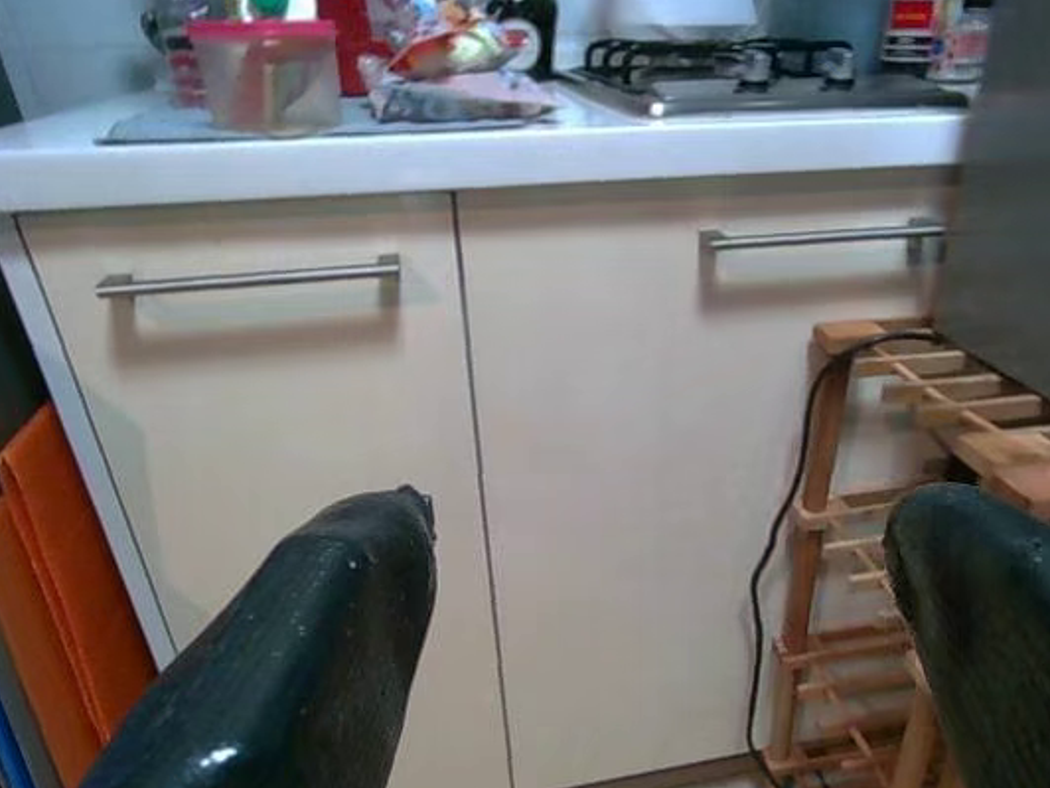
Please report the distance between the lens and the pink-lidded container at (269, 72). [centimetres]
About 52.1 centimetres.
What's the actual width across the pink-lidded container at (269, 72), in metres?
About 0.088 metres.
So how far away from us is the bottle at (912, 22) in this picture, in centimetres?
About 89.3 centimetres.
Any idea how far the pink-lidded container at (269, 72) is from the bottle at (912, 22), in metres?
About 0.713 metres.
